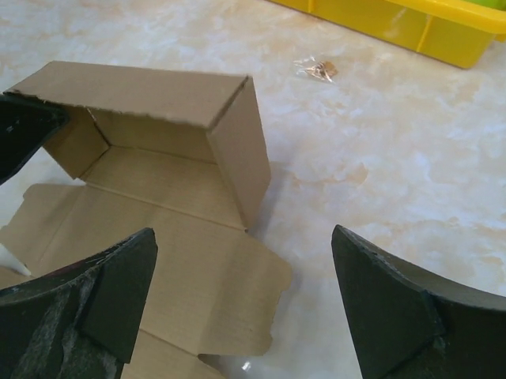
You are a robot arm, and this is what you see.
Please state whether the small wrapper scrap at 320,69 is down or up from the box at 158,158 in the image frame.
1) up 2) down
1
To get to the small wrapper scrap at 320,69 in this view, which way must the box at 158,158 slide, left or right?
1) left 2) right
2
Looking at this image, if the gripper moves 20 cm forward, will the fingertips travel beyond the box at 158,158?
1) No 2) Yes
2
